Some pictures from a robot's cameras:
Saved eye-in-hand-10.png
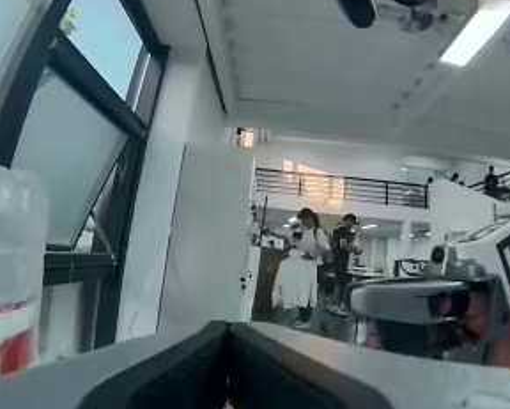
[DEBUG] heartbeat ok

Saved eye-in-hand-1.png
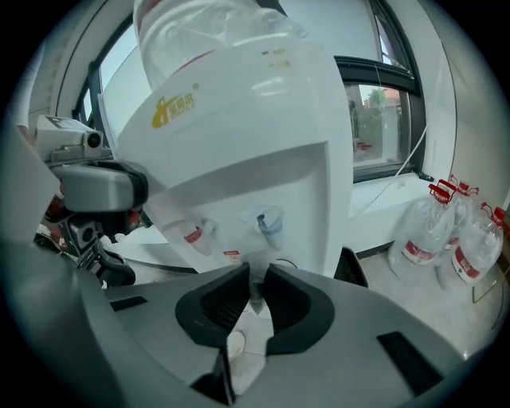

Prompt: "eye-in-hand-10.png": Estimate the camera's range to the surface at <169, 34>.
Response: That's 5.2 ft.

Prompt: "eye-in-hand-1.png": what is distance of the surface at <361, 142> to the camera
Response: Somewhere near 2.9 ft.

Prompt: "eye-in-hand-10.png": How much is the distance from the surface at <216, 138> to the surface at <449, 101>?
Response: ~8.1 ft

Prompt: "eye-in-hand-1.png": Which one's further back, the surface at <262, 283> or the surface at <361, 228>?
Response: The surface at <361, 228>, by depth.

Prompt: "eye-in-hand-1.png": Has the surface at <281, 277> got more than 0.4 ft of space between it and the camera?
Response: nope

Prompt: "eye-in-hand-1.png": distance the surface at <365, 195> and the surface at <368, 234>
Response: Approximately 0.8 ft.

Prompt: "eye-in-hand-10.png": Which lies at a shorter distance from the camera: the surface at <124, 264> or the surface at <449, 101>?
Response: Pretty sure it's the surface at <124, 264>.

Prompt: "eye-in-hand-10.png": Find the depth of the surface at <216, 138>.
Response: The camera is 8.5 ft from the surface at <216, 138>.

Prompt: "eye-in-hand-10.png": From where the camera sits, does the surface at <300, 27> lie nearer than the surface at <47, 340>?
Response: nope

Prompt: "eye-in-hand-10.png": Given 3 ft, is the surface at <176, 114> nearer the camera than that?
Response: nope

